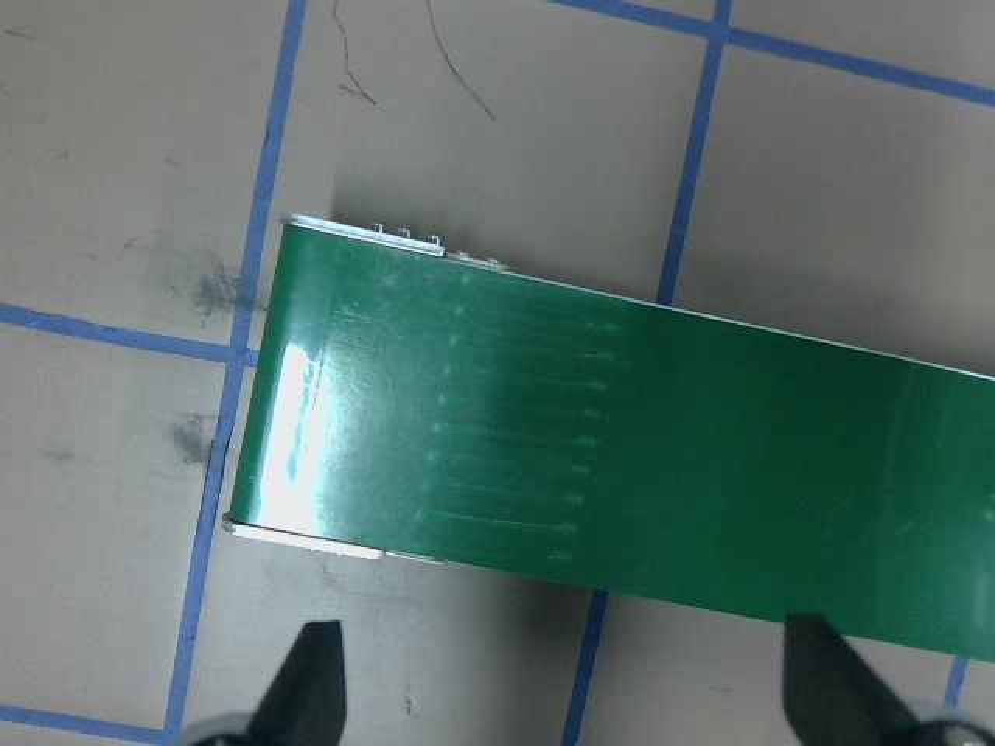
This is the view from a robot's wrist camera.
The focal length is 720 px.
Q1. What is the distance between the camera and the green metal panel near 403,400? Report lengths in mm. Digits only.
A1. 360

